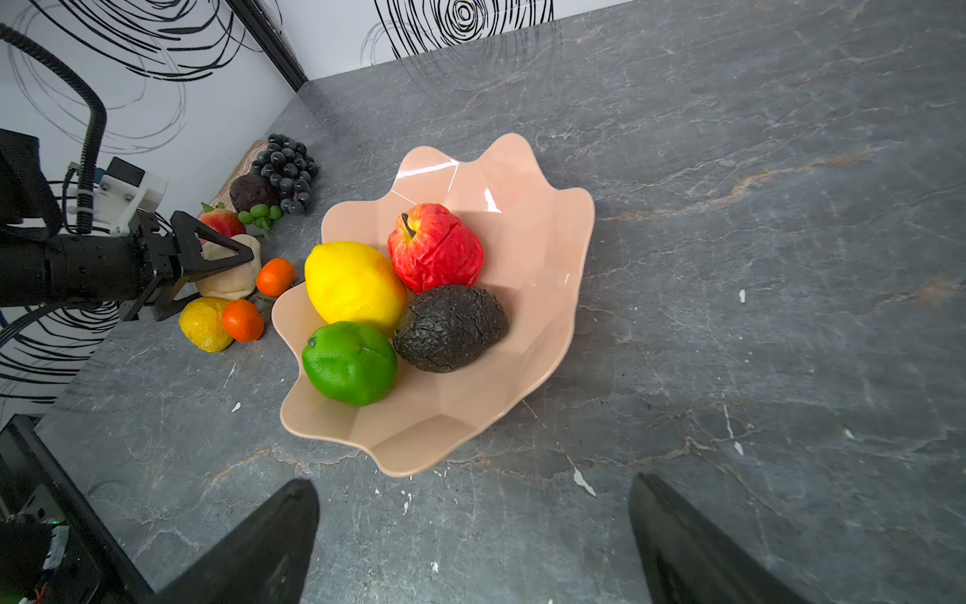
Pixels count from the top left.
[request] Which side of the dark avocado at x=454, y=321 would I tap, right or left as seen in the image, to move it farther from the lemon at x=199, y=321?
[reply] Left.
[request] Relative to the gripper, which way, right or left in the camera view, is the lemon's sideways misalignment?
[reply] Left.
